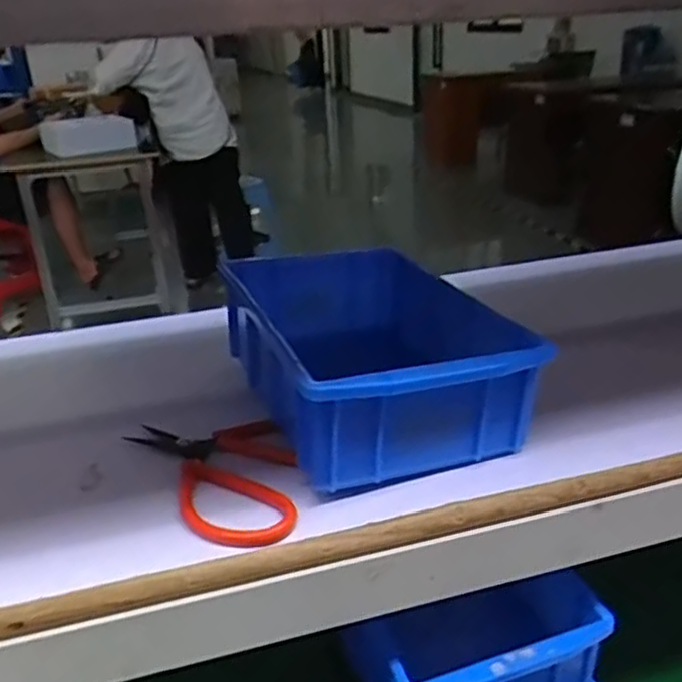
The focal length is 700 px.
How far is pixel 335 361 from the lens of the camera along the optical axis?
509mm

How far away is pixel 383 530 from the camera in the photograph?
13.12 inches

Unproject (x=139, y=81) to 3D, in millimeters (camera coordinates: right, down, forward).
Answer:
(-766, -988, 2679)

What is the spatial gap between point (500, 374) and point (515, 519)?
0.244ft

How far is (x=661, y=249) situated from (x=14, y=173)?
7.806 ft

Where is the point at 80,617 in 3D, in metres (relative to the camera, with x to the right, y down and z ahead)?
(-0.112, 0.119, 0.302)

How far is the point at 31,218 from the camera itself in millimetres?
2524

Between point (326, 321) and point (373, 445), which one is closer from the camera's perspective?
point (373, 445)

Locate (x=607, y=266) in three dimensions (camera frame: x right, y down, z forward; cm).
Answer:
(23.7, -6.7, 62.6)

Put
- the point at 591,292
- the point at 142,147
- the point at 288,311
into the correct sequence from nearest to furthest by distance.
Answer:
1. the point at 288,311
2. the point at 591,292
3. the point at 142,147

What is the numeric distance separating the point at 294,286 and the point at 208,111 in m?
2.511

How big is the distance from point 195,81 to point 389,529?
268.6 centimetres

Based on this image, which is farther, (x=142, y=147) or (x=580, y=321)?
(x=142, y=147)

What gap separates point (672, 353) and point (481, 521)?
223 mm

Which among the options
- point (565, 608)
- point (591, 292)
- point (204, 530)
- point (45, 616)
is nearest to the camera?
point (45, 616)

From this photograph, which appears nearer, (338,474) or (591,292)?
(338,474)

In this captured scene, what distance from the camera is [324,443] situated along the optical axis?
0.329 m

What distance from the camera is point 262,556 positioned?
318mm

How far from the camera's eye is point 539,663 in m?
0.384

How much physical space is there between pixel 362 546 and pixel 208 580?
0.072 meters

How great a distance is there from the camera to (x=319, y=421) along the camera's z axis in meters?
0.325

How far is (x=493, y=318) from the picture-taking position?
1.296ft

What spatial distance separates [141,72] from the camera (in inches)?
102.77
